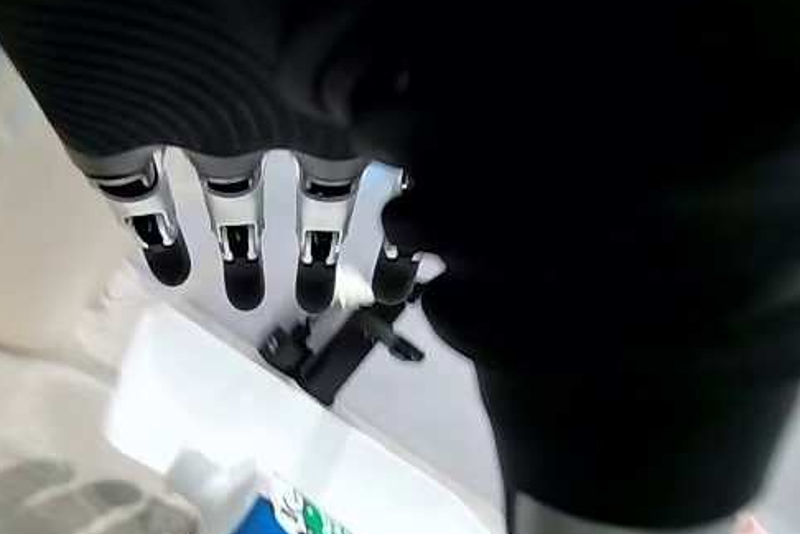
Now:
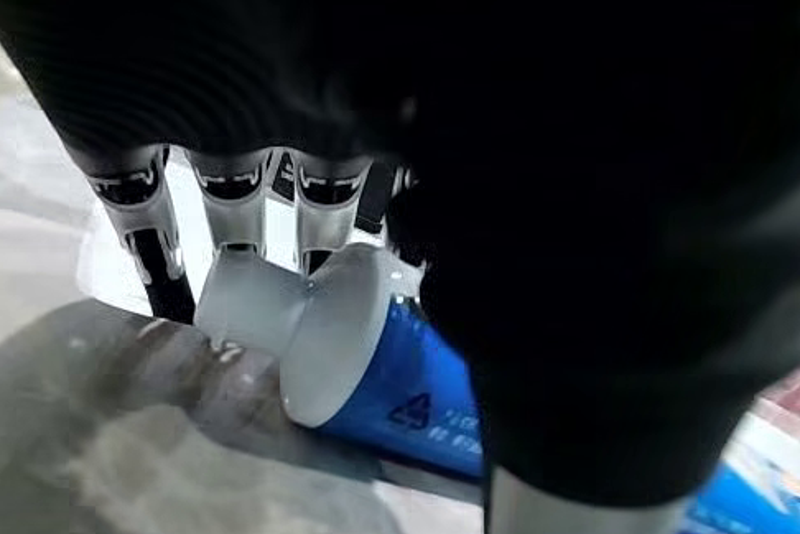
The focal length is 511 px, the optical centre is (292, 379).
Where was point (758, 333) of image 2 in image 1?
on the gripper
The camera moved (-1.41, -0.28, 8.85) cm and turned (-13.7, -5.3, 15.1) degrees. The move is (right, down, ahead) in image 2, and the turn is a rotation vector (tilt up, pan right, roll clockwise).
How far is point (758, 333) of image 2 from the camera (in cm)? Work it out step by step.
Match in image 1: it moves with the camera, so can't triangulate
Estimated depth ≈ 5.4 cm
